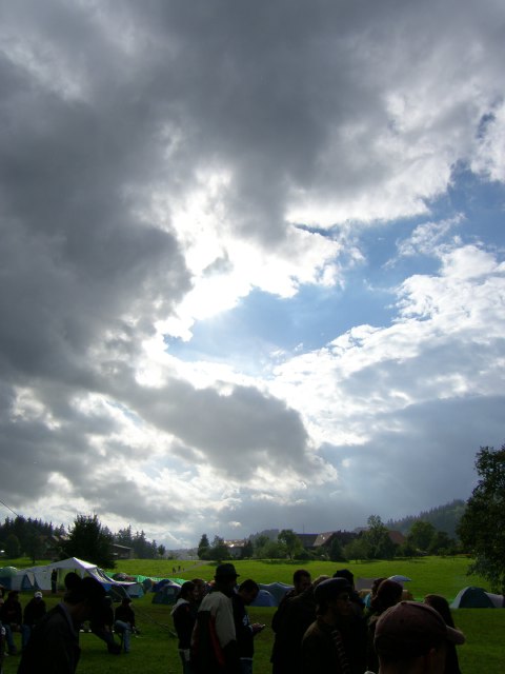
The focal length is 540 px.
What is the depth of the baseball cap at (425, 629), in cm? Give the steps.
Opposite edges: (376, 651), (458, 630)
True size: about 23.5 cm
Size in the image = sqrt((458 - 376)^2 + (651 - 630)^2) = 85 px
Depth = focal length * true size / size in the image = 540 * 23.5 / 85 = 149.3 cm
